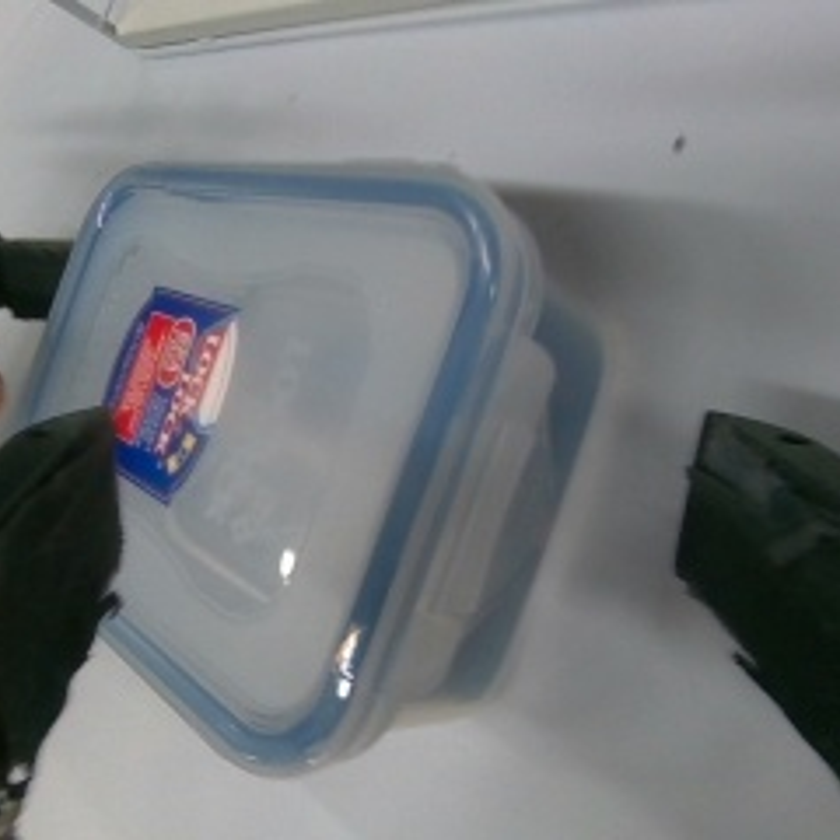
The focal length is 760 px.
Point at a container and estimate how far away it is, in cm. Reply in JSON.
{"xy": [320, 460], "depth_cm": 11.4}
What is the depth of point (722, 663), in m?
0.12
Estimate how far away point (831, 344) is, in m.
0.12
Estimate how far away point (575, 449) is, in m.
0.14
